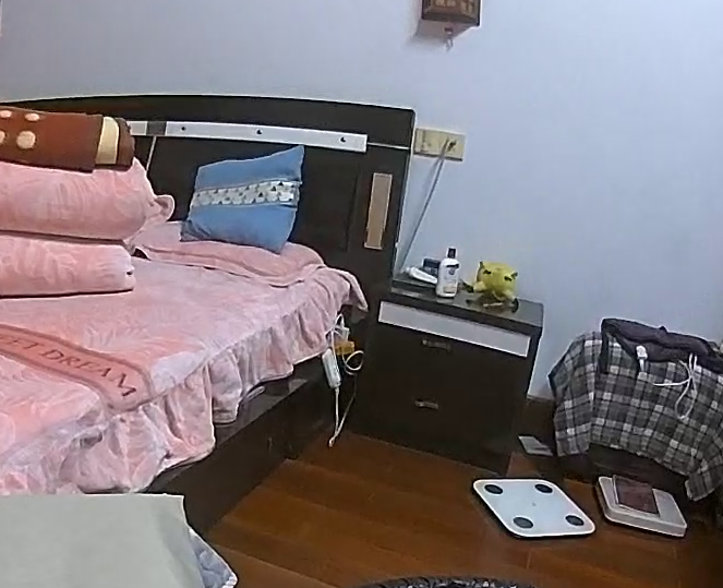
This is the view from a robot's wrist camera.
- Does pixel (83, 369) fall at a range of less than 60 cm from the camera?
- No.
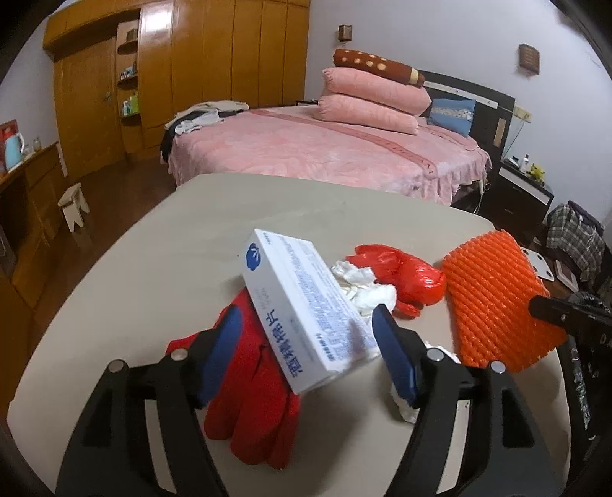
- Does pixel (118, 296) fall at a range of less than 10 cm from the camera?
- No.
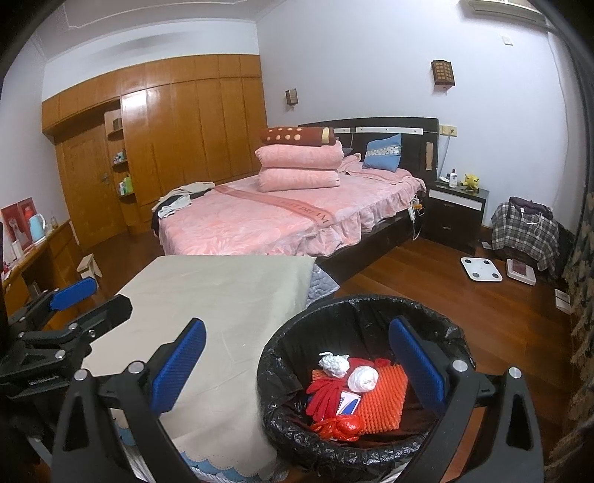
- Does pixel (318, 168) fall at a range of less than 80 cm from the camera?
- No.
